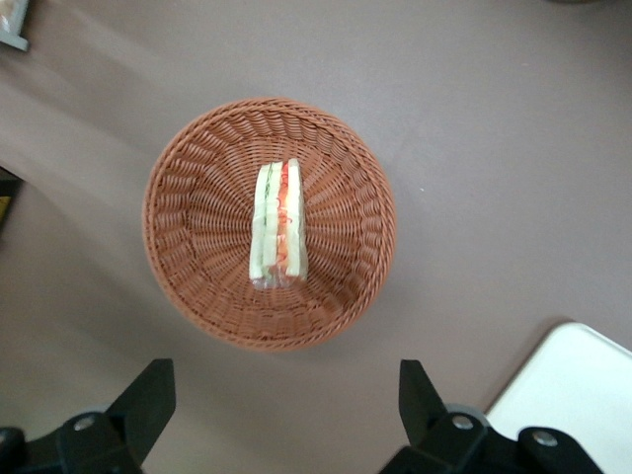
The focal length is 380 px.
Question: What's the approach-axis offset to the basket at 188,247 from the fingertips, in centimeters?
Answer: Around 32.9 cm.

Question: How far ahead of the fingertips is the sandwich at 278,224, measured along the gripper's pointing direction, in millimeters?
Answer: Around 236 mm.

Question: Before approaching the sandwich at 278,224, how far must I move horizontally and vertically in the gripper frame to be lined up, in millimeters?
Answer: Left by 27 mm, then up by 32 mm.

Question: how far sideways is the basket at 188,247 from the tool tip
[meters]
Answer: Left by 0.153 m.

